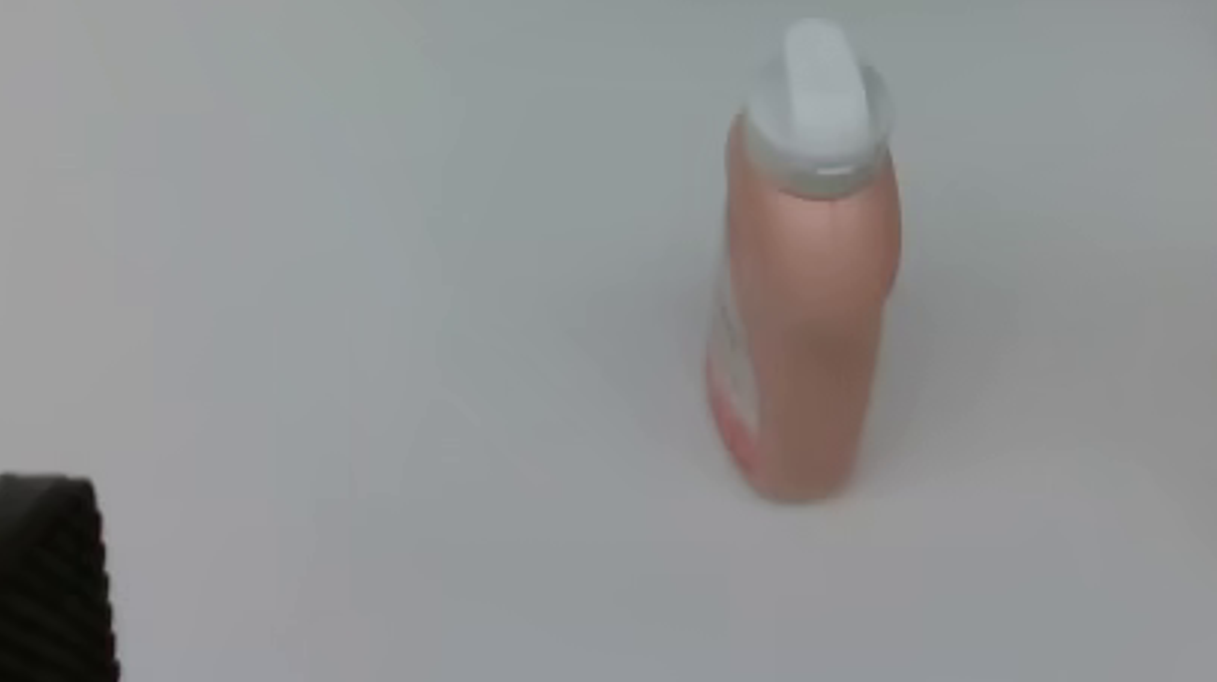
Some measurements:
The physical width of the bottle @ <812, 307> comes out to 1.4 in.
